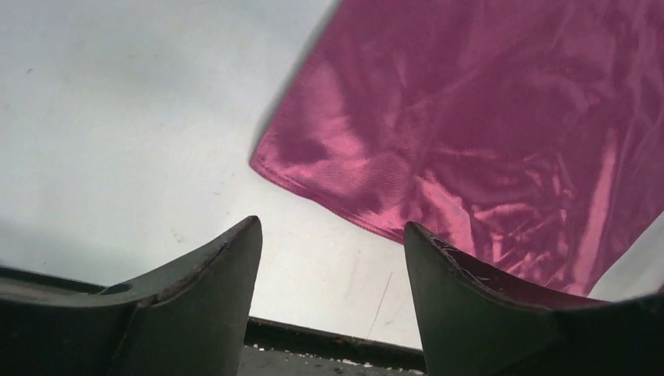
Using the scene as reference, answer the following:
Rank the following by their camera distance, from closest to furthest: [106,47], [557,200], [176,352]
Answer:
[176,352] < [106,47] < [557,200]

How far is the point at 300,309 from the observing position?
0.27m

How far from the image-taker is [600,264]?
0.42m

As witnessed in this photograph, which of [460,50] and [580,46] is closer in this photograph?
[460,50]

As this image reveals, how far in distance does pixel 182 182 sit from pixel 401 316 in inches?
9.22

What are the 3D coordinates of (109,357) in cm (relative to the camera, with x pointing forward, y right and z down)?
(5.6, -3.8, 2.8)

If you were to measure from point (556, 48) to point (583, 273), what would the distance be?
0.989 feet

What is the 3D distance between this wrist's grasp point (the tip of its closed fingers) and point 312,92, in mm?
92

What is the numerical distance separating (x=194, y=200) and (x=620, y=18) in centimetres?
34.7

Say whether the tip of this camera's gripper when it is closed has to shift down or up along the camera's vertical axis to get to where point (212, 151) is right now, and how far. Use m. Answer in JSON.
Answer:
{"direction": "up", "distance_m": 0.040}

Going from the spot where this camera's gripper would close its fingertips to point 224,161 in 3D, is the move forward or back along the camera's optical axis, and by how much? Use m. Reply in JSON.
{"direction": "forward", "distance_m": 0.051}

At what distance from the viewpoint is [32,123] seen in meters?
0.16

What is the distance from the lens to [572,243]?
1.234 feet

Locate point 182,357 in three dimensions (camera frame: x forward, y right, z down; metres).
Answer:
(0.076, -0.035, 0.038)

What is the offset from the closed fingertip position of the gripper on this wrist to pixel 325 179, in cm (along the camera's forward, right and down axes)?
(8.0, -0.4, -2.4)

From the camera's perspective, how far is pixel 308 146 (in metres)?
0.21

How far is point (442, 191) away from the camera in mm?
271

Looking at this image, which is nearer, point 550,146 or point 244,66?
point 244,66

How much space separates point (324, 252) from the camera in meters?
0.26

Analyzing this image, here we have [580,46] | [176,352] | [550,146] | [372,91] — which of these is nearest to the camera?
[176,352]

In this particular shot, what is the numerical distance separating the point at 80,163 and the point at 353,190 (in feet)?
0.53

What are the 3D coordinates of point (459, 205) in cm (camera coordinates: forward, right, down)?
(28.4, 10.6, 1.4)

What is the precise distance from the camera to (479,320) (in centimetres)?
7.3

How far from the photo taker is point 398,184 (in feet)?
0.83

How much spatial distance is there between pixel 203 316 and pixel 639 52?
1.268 feet

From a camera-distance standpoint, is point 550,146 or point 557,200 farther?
point 557,200

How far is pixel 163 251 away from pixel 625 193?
463 mm
